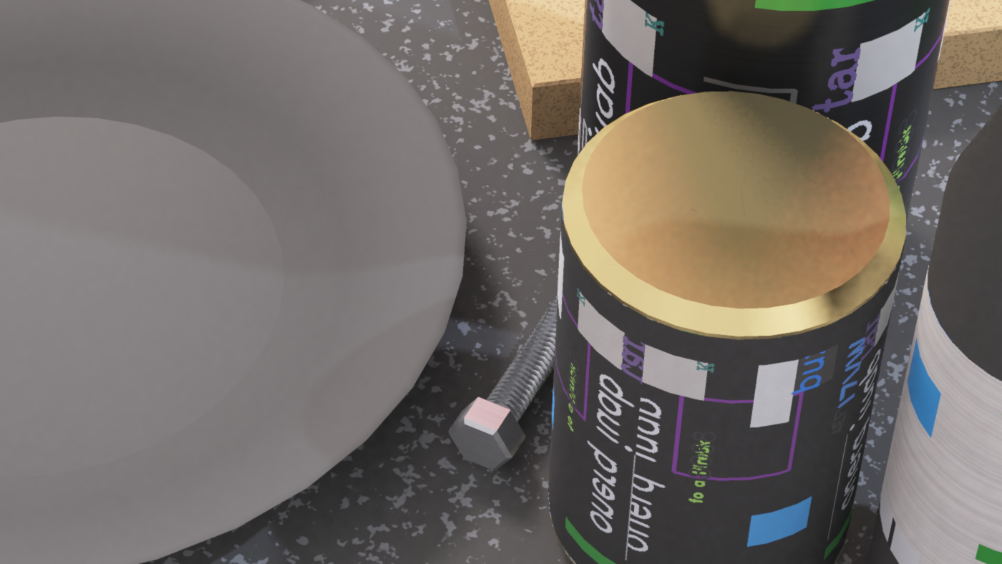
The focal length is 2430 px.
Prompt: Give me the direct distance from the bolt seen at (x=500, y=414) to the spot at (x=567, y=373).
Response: ~6.0 centimetres

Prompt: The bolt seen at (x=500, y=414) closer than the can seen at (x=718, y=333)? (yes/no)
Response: No

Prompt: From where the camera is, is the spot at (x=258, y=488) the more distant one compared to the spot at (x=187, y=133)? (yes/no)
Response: No

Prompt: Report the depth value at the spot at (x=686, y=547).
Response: ~55.2 centimetres

